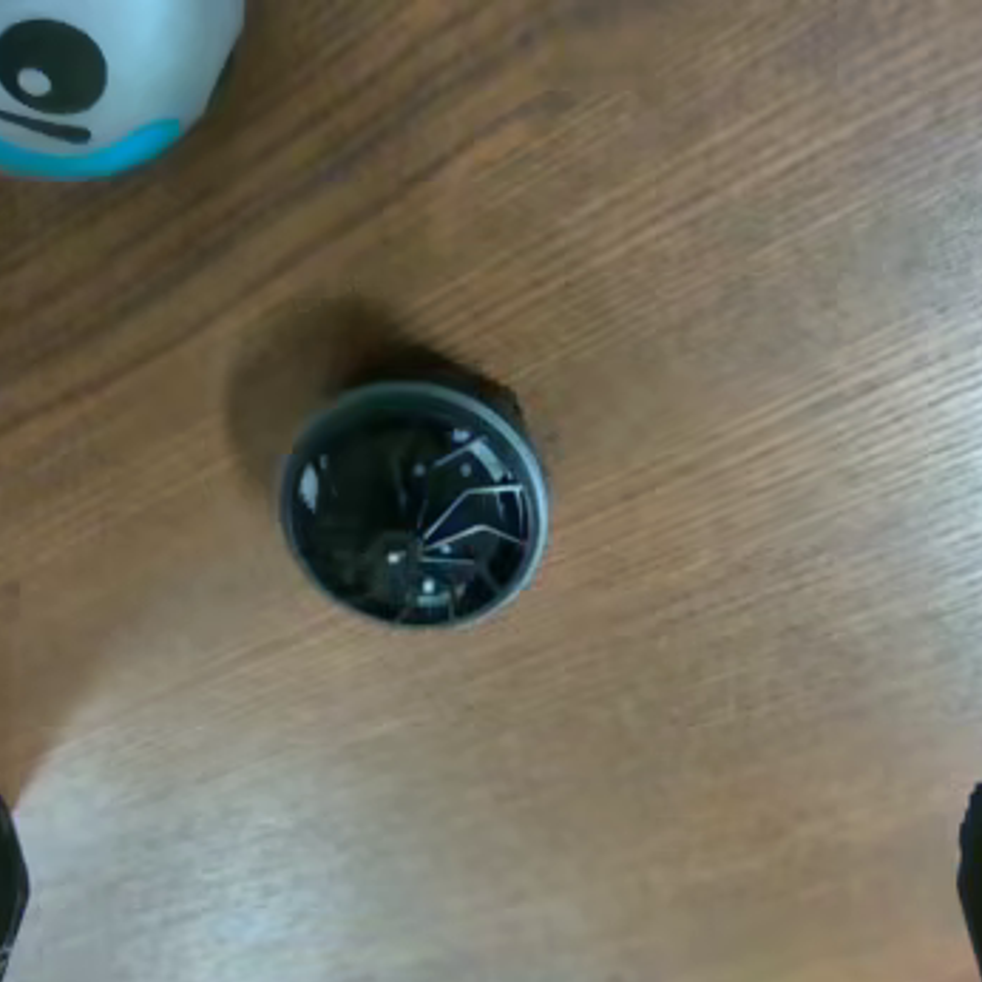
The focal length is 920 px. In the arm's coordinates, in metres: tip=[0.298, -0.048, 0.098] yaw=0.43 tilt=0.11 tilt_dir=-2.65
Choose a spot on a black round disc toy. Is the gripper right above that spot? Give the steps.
Black round disc toy: at (412, 495)
Spot straight below the gripper: (518, 502)
Error right in the image ≈ -0.019 m
Error up in the image ≈ 0.001 m
Image right, in the arm's axes = (cos(yaw), sin(yaw)) = (cos(0.43), sin(0.43)) = (0.909, 0.417)
Image up, in the arm's axes = (-sin(yaw), cos(yaw)) = (-0.417, 0.909)
Move = error right × image right + error up × image up = -0.019 × (0.909, 0.417) + 0.001 × (-0.417, 0.909) = (-0.018, -0.007) m
New position = tip + move = (0.298, -0.048) + (-0.018, -0.007) = (0.280, -0.055) m
Distance to move = √((-0.018)² + (-0.007)²) = 0.019 m
Lined up (within 0.02 m)? 0.019 < 0.02, so yes
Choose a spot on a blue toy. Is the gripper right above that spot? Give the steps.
Blue toy: at (55, 86)
Spot straight below the gripper: (518, 502)
Error right in the image ≈ -0.061 m
Error up in the image ≈ 0.071 m
Image right, in the arm's axes = (cos(yaw), sin(yaw)) = (cos(0.43), sin(0.43)) = (0.909, 0.417)
Image up, in the arm's axes = (-sin(yaw), cos(yaw)) = (-0.417, 0.909)
Move = error right × image right + error up × image up = -0.061 × (0.909, 0.417) + 0.071 × (-0.417, 0.909) = (-0.085, 0.039) m
New position = tip + move = (0.298, -0.048) + (-0.085, 0.039) = (0.213, -0.009) m
Distance to move = √((-0.085)² + 0.039²) = 0.094 m
Lined up (within 0.02 m)? 0.094 ≥ 0.02, so no
